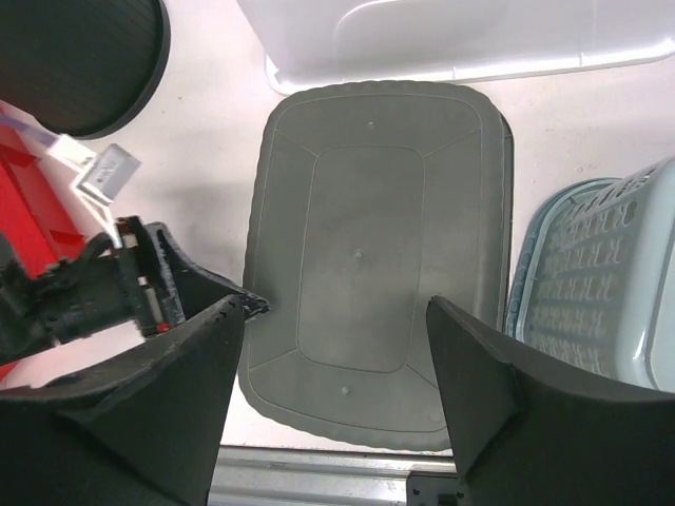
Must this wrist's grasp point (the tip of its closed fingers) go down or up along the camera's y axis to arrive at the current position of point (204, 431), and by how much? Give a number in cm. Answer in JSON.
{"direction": "down", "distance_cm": 2.8}

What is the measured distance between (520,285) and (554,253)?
0.157ft

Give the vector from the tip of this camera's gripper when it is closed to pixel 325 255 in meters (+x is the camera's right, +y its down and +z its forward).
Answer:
(-0.011, -0.018, 0.219)

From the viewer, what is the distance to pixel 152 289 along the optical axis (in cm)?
30.6

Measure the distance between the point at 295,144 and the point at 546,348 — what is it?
10.80 inches

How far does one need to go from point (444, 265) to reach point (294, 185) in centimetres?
15.4

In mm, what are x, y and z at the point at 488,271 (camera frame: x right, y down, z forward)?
(122, 13, 335)

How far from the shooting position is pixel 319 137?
14.95 inches

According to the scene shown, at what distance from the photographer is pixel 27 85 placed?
0.43 metres

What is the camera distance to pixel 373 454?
0.41 metres

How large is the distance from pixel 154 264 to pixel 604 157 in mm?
392

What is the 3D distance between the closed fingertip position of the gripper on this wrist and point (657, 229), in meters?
0.17

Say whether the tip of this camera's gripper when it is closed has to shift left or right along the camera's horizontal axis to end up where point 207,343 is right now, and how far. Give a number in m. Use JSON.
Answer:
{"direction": "left", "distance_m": 0.034}

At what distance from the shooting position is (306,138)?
0.38 m

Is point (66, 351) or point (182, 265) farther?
point (66, 351)

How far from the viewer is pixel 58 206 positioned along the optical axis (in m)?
0.53

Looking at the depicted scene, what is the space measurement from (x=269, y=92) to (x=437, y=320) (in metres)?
0.41

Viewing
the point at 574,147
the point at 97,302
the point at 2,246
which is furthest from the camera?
the point at 574,147

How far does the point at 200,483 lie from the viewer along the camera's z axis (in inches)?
4.14

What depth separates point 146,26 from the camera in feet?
1.60

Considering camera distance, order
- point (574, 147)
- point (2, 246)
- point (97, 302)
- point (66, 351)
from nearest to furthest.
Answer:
1. point (2, 246)
2. point (97, 302)
3. point (574, 147)
4. point (66, 351)

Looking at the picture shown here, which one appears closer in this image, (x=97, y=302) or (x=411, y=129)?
(x=97, y=302)

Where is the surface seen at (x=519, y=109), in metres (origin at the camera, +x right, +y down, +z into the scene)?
(0.173, -0.141, 0.392)

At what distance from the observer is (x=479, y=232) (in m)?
0.34

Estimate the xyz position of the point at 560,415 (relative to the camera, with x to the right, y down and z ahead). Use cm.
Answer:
(3.4, 2.5, 6.2)

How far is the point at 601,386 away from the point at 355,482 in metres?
0.39

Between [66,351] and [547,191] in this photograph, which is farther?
[66,351]
